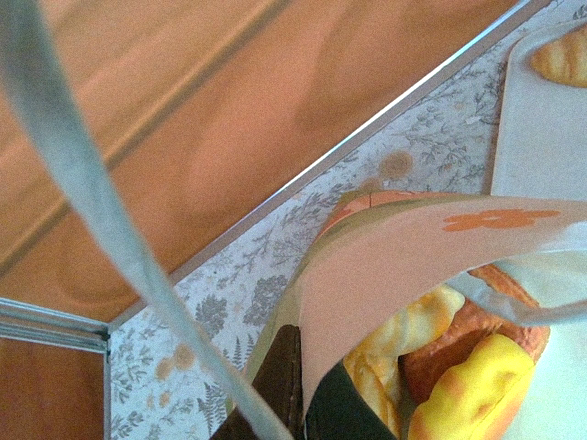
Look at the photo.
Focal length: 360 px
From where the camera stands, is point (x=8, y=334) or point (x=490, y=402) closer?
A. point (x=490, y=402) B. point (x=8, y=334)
A
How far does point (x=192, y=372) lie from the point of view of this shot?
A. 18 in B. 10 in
A
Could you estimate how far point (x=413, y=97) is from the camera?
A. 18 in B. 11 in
A
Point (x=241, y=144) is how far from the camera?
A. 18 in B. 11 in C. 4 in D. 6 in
A
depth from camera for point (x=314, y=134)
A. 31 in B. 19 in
B
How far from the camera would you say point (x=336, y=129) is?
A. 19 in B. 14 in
A
